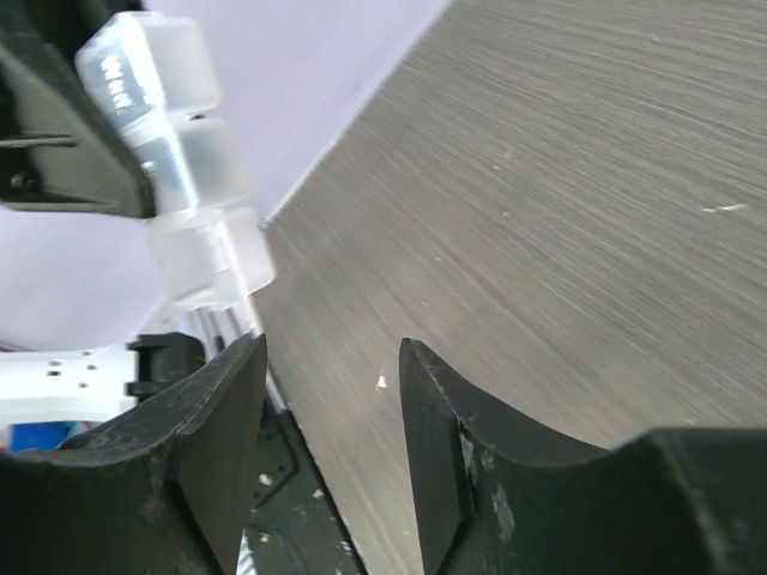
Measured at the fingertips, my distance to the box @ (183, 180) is 6.3 cm.
